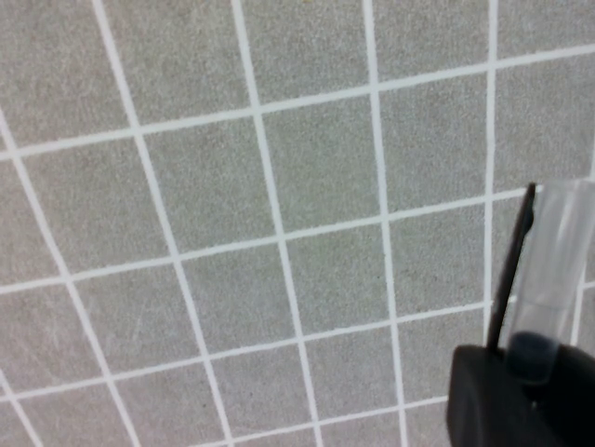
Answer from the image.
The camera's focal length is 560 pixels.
Find how much deeper pixel [110, 101] is than the cap at [555, 270] in this image. Use mm. Tell me briefly.
Something like 80 mm.

Find how much deeper pixel [337, 315] is than pixel [442, 77] in this image. Use mm. Tell me briefly.
Something like 38 mm.

Find how much deeper pixel [493, 281] is than pixel [489, 70] in this image. Use mm. Tell me briefly.
Something like 41 mm.

Quick one: depth of pixel [301, 142]? Use mm. Answer in a sentence.
I'd estimate 188 mm.

How far does pixel [319, 216] lie from the point of view of this shot? Use mm. Tell me briefly.
Depth: 202 mm.

